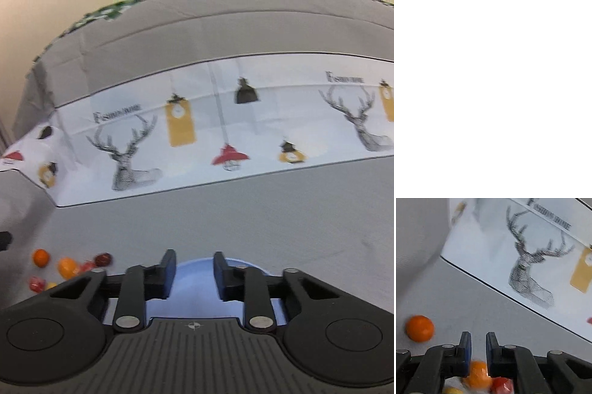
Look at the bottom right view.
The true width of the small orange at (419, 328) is 4.1 cm.
